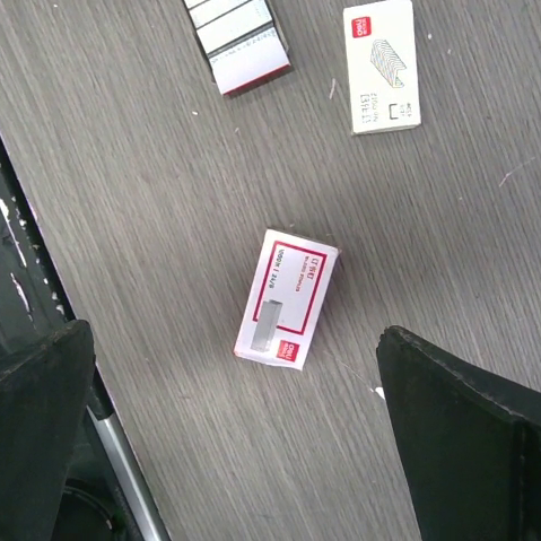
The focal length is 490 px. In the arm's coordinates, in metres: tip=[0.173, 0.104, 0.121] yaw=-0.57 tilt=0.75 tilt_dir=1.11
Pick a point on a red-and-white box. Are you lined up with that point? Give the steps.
Red-and-white box: at (297, 260)
Spot straight below the gripper: (257, 288)
Error right in the image ≈ 0.020 m
Error up in the image ≈ 0.014 m
Image right, in the arm's axes = (cos(yaw), sin(yaw)) = (cos(-0.57), sin(-0.57)) = (0.842, -0.540)
Image up, in the arm's axes = (-sin(yaw), cos(yaw)) = (0.540, 0.842)
Move = error right · image right + error up · image up = 0.020 · (0.842, -0.540) + 0.014 · (0.540, 0.842) = (0.024, 0.001) m
New position = tip + move = (0.173, 0.104) + (0.024, 0.001) = (0.197, 0.105) m
Length of the move = √(0.024² + 0.001²) = 0.024 m
Lined up (within 0.02 m)? 0.024 ≥ 0.02, so no
